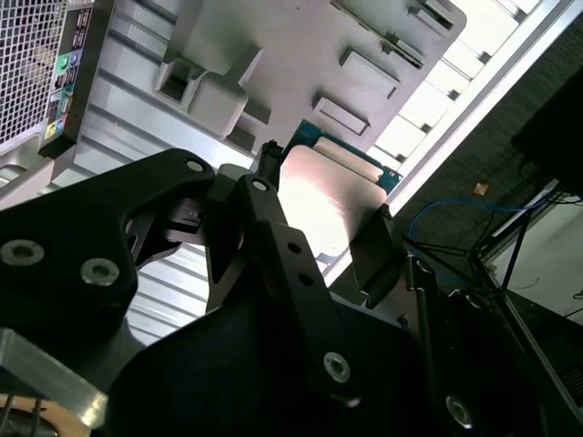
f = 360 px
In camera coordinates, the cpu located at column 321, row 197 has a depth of 6.0 inches.
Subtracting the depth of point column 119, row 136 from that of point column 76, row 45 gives -2.5 inches.
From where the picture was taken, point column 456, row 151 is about 48.8 inches away.
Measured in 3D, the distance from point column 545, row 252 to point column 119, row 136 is 56.8 inches.
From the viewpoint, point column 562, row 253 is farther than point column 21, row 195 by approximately 38.7 inches.
